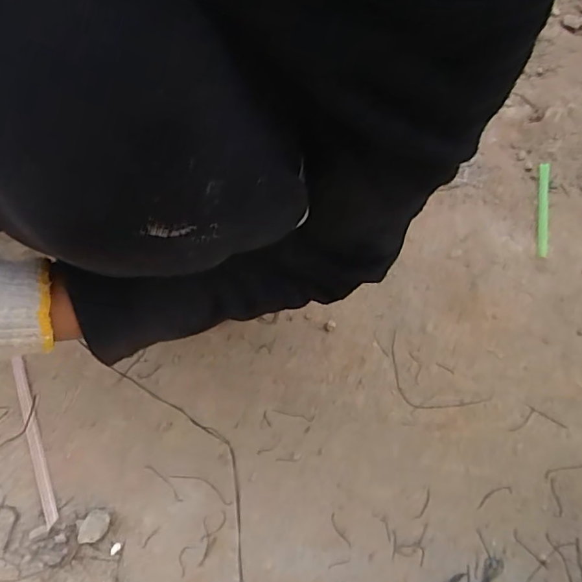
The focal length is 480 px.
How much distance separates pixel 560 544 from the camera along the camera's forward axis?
1.129 ft

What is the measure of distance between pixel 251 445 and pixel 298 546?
8.3cm

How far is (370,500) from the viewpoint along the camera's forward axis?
37.4 cm

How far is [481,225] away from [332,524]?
0.324 m

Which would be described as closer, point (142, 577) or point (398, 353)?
point (142, 577)

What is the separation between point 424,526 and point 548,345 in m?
0.196

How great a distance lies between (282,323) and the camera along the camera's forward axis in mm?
451

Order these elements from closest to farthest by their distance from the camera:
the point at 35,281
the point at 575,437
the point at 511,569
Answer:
1. the point at 35,281
2. the point at 511,569
3. the point at 575,437

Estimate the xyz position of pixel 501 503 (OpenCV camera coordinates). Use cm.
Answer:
(16.0, 16.1, 36.5)

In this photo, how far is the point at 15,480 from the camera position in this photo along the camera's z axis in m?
0.400

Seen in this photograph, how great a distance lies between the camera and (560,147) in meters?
0.545

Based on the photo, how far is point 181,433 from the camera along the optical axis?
0.404 m

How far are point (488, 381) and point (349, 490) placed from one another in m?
0.151

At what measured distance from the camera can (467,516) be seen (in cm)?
36.4

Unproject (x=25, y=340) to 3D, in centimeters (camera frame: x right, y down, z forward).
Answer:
(-13.2, 2.5, 23.8)

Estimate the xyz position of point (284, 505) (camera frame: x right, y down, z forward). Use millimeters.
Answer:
(-5, 168, 375)

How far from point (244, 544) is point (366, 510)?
0.316 ft

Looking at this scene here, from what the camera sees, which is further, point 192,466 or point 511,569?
point 192,466

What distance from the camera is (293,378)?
16.82 inches

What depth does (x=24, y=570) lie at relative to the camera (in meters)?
0.372

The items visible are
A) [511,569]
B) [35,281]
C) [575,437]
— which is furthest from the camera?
[575,437]

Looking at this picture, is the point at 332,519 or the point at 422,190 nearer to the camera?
the point at 422,190

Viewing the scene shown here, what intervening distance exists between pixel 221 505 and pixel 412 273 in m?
0.272
